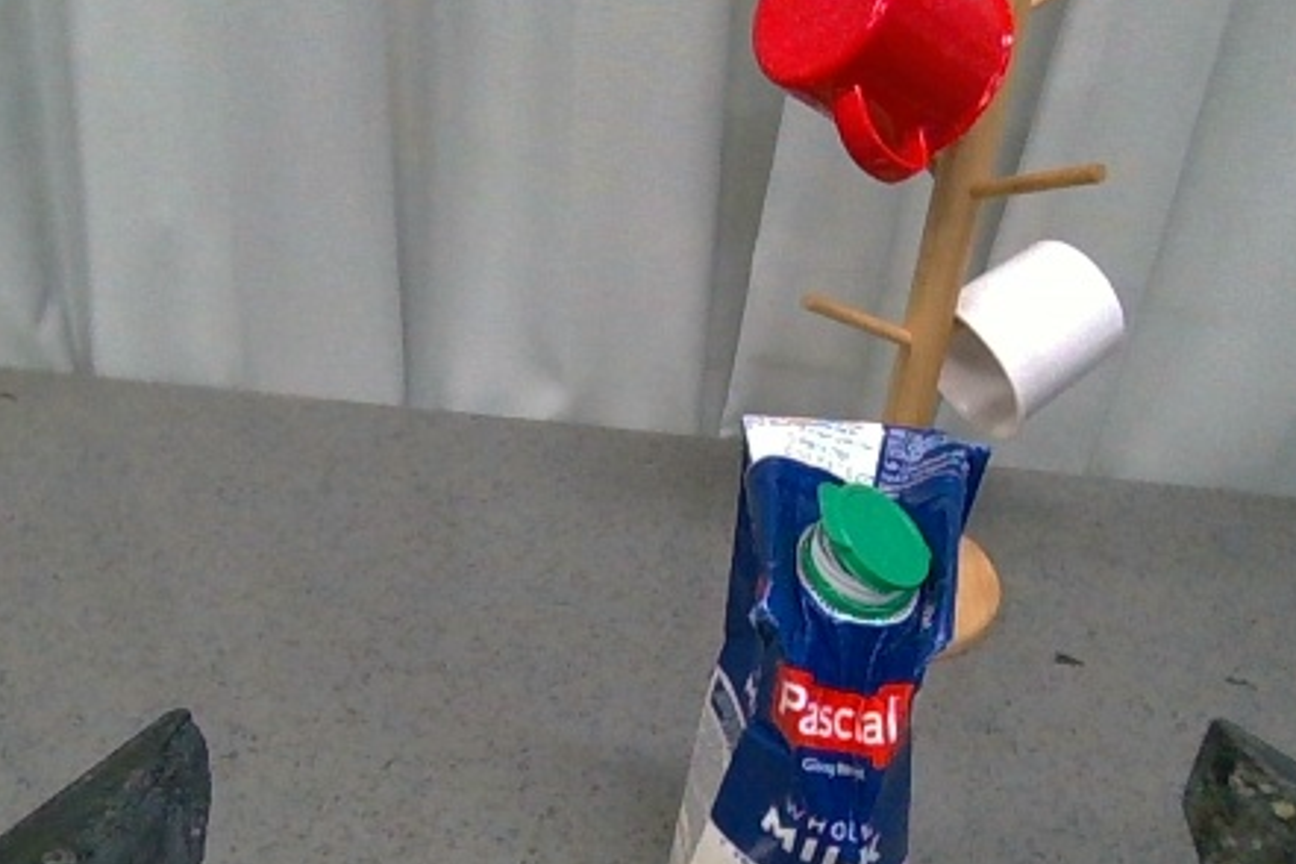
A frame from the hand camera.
Operator: How wide is the cup @ (1041, 315) from the gripper's point of view? Roughly is fine. Write numbers in words.
Robot: Six centimetres.
Operator: Distance of the cup @ (1041, 315) relative to the red mug @ (886, 36)? Roughly is fine. Write numbers in words.
Robot: Seventeen centimetres.
Operator: Along its longest axis, how long is the cup @ (1041, 315)? Roughly is fine. Write numbers in words.
Robot: Nine centimetres.
Operator: Which would the camera see as farther away: the red mug @ (886, 36) or the cup @ (1041, 315)?
Robot: The cup.
